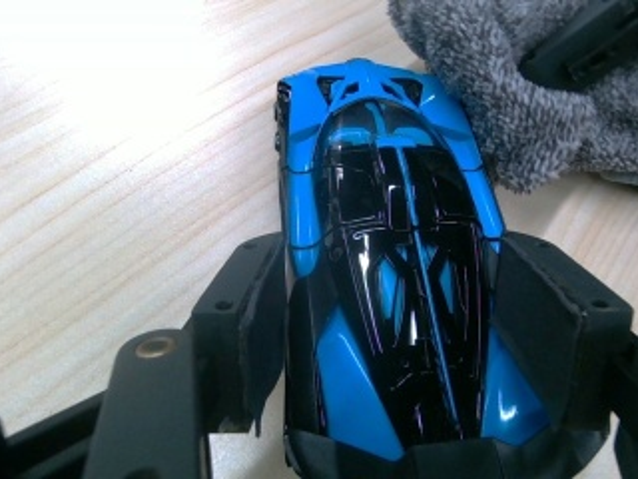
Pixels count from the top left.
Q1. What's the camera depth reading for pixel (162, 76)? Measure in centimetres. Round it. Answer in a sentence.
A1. Along the camera's viewing axis, pixel (162, 76) is 18 cm out.

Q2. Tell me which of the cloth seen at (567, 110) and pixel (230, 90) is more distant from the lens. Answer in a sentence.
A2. Measured from the camera, the farther of the cloth seen at (567, 110) and pixel (230, 90) is pixel (230, 90).

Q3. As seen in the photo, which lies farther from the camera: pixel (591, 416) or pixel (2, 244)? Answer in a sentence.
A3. Seen from the camera, of pixel (591, 416) and pixel (2, 244) the further one is pixel (2, 244).

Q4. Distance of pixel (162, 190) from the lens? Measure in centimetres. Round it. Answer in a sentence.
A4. Pixel (162, 190) is at a depth of 15 cm.

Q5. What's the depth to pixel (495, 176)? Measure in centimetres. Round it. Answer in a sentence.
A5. In camera coordinates, pixel (495, 176) has a depth of 15 cm.

